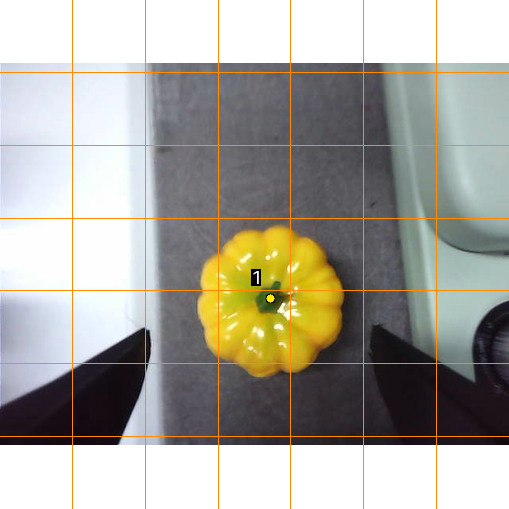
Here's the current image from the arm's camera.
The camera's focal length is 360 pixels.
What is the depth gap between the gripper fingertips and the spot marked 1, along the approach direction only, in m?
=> 0.043
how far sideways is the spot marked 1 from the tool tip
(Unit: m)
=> right: 0.004
